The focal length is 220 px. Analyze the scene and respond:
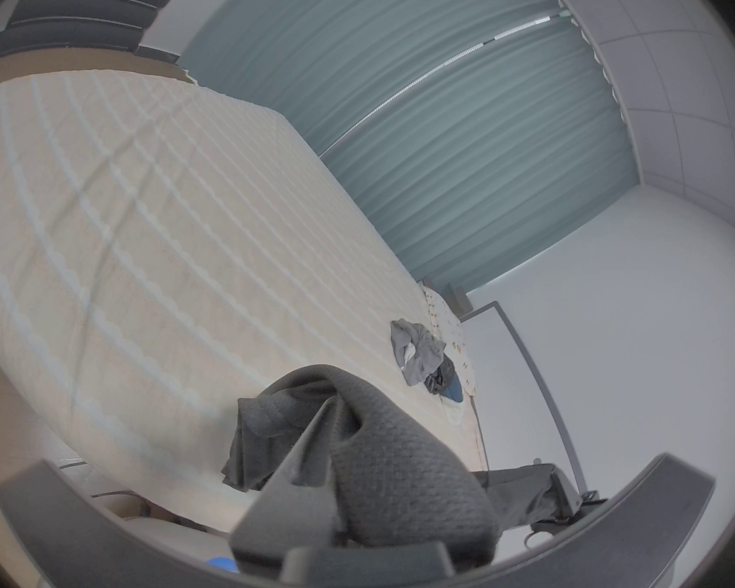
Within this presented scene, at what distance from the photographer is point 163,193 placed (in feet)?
0.852

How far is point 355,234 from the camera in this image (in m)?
0.989

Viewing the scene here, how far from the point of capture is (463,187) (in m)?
1.505

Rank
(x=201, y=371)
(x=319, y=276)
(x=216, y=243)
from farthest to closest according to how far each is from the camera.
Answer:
(x=319, y=276)
(x=216, y=243)
(x=201, y=371)

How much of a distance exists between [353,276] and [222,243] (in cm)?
45.0

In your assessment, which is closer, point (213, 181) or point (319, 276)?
point (213, 181)

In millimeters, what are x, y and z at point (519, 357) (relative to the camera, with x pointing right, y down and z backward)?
(949, 400, -1229)

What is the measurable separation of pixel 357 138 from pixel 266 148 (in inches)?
37.92

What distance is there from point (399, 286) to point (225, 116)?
1041 millimetres

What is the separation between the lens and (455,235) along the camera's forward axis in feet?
5.653

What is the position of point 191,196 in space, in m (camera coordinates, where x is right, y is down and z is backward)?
(-0.314, -0.173, -0.310)

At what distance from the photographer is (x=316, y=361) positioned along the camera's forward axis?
410 millimetres

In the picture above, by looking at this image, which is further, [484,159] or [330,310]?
[484,159]

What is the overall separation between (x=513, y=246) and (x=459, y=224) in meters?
0.560

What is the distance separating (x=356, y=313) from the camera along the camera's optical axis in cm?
62.6

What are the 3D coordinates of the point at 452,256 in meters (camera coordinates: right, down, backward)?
(0.724, -0.310, -1.832)

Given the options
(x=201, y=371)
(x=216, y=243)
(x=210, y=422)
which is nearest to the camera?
(x=210, y=422)

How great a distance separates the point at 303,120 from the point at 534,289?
2.127 m

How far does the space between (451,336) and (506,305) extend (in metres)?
0.739

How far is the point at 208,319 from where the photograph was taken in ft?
0.863

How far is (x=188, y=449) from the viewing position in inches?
6.52

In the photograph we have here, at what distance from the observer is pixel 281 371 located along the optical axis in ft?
1.087

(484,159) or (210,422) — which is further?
(484,159)
